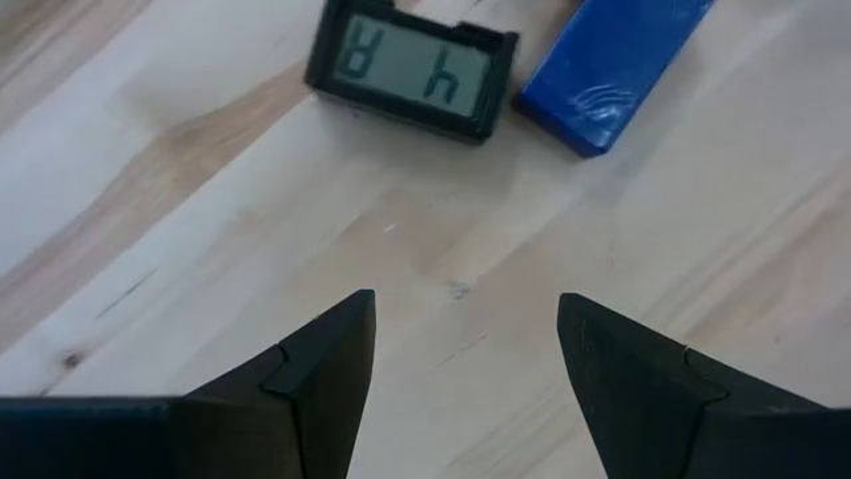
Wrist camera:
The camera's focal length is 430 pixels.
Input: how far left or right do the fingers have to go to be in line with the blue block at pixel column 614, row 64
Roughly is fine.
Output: 0.05 meters right
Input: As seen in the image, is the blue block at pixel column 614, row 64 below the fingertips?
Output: no
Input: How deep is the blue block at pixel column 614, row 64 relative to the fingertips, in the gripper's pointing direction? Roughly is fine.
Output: around 0.05 meters
